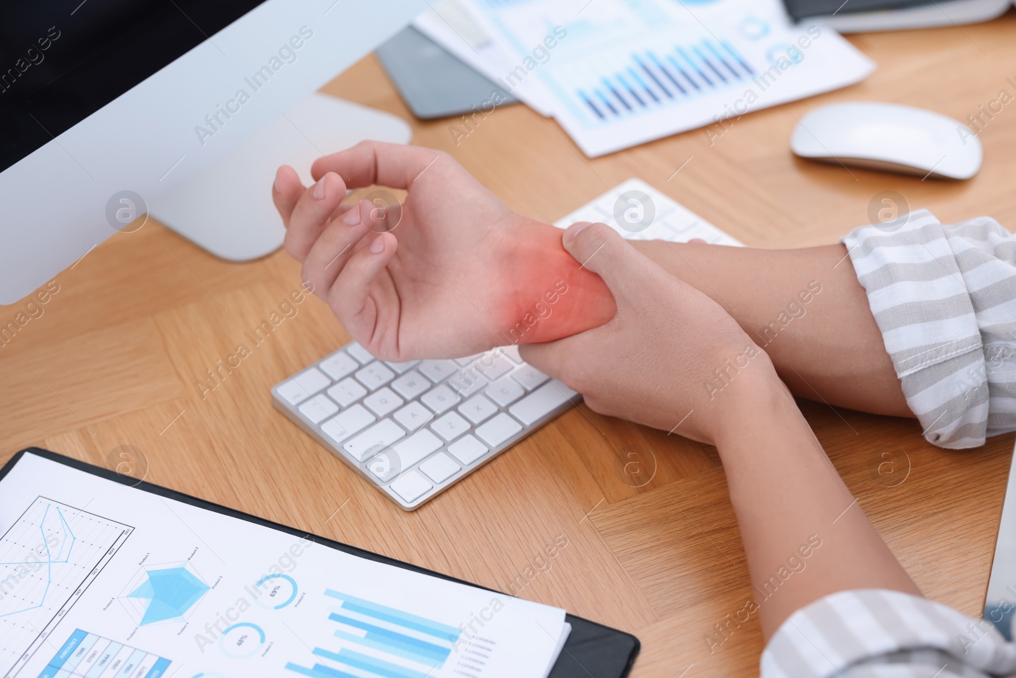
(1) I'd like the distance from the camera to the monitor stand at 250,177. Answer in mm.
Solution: 721
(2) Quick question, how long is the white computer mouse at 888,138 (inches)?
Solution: 4.8
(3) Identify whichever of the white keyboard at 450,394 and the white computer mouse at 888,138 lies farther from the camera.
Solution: white computer mouse
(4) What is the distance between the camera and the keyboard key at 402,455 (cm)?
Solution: 57.7
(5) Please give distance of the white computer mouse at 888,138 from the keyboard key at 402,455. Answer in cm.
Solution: 38.1
